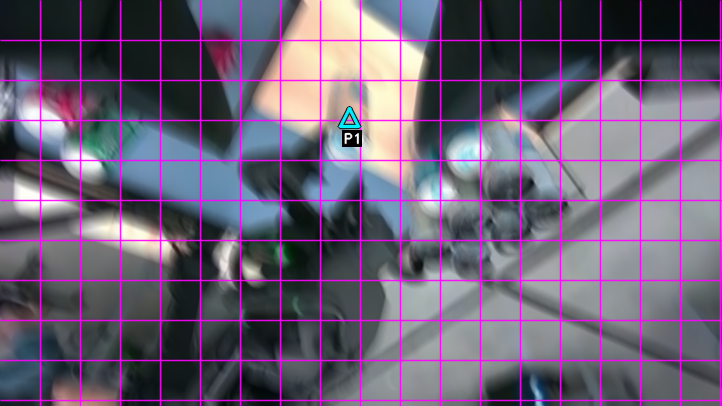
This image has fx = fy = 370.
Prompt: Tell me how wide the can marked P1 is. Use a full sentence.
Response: The real width of the can marked P1 is roughly 48 mm.

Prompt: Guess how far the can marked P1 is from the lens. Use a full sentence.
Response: Along the camera's viewing axis, the can marked P1 is 421 mm out.

